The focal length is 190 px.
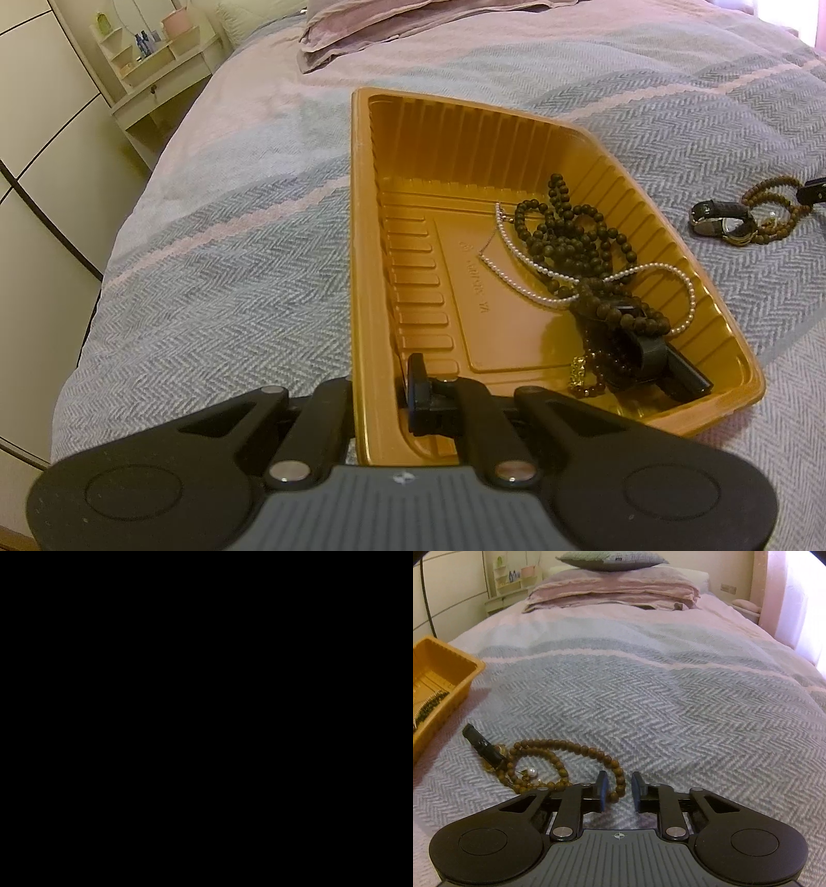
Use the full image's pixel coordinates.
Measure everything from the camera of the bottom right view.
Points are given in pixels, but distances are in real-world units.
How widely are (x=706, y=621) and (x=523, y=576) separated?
193.6 centimetres

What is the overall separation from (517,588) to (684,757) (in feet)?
7.46

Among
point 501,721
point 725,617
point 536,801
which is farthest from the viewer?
point 725,617

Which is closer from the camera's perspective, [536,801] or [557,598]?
[536,801]

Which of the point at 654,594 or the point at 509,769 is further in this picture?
the point at 654,594

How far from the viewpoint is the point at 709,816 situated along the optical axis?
0.06 m

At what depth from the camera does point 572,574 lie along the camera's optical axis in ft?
2.05

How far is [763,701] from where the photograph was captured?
19.9 centimetres

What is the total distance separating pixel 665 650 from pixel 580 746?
25.7cm

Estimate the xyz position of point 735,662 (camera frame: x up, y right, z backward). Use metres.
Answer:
(0.120, 0.212, -0.288)

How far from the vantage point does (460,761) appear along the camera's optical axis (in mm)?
168

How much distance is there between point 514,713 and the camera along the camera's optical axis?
21.7cm

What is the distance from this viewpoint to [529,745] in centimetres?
18.4

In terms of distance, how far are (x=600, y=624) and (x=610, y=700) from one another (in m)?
0.29

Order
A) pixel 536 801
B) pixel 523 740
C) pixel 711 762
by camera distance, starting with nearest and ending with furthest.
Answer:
1. pixel 536 801
2. pixel 711 762
3. pixel 523 740

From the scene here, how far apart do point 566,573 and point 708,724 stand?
0.89m

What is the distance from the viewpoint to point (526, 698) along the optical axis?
0.760 ft

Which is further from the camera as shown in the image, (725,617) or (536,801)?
(725,617)

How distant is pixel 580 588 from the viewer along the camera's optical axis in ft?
2.08

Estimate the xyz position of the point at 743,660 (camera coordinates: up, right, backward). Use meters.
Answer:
(0.131, 0.240, -0.295)

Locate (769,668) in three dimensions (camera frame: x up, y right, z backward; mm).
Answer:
(117, 293, -273)

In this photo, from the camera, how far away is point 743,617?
664mm

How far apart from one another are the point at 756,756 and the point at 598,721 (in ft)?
0.54
